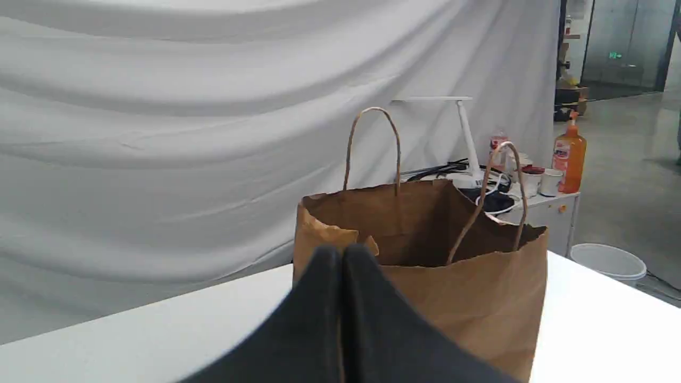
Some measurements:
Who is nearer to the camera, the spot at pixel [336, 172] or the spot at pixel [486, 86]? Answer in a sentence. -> From the camera's viewpoint, the closer of the spot at pixel [336, 172] and the spot at pixel [486, 86] is the spot at pixel [336, 172].
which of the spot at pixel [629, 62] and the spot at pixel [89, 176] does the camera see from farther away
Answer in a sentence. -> Comparing the spot at pixel [89, 176] and the spot at pixel [629, 62], the more distant object is the spot at pixel [629, 62].
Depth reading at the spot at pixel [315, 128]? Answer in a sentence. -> In this image, the depth of the spot at pixel [315, 128] is roughly 1.43 metres.
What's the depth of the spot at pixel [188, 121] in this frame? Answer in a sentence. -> The camera is separated from the spot at pixel [188, 121] by 1.24 metres.
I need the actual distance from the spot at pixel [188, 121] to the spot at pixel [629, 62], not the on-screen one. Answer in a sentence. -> The distance from the spot at pixel [188, 121] to the spot at pixel [629, 62] is 5.45 metres.
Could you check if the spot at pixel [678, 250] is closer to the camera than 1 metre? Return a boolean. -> false
